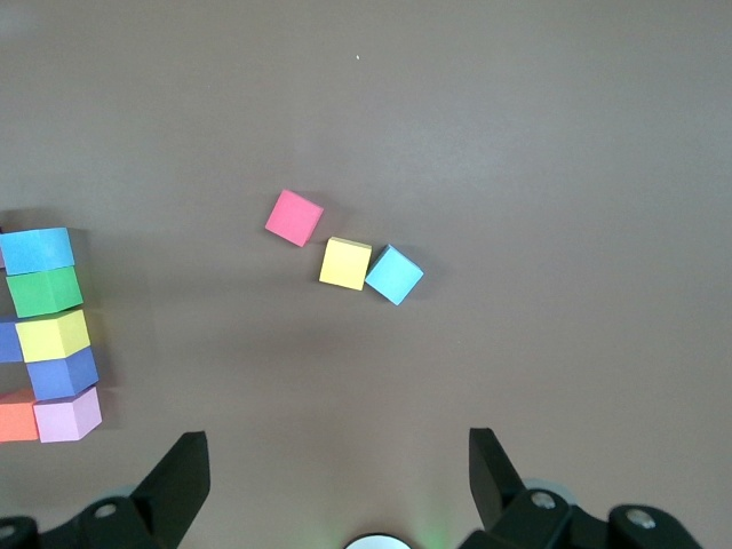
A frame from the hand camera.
Operator: Choose right or left: where is the green block @ (44, 292) relative to the yellow block @ (347, 257) in the photo?
a) left
b) right
Robot: a
Operator: Is the blue cube @ (392, 275) narrow enough for a 4 inches grip?
a) No
b) Yes
Robot: b
Operator: In the picture, would the green block @ (44, 292) be moved right or left to get to the blue cube @ (392, 275)?
a) left
b) right
Robot: b
Operator: To get the red-pink block @ (293, 220) over to the green block @ (44, 292), would it have to go right or left in the image?
a) left
b) right
Robot: a
Operator: Is the width of the red-pink block @ (293, 220) larger than 4 inches?
a) No
b) Yes
Robot: a
Operator: Considering the gripper fingers open to 6 inches, is the yellow block @ (347, 257) narrow enough to fit between them?
a) Yes
b) No
Robot: a
